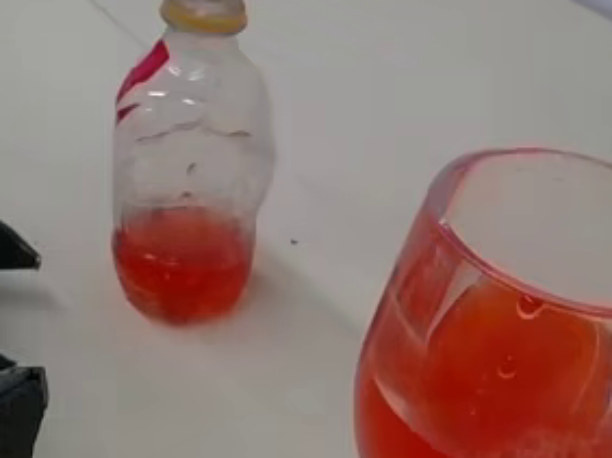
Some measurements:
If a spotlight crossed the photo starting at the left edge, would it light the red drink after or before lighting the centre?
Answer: before
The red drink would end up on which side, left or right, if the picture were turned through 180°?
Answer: right
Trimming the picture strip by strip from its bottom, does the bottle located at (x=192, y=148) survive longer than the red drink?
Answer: yes
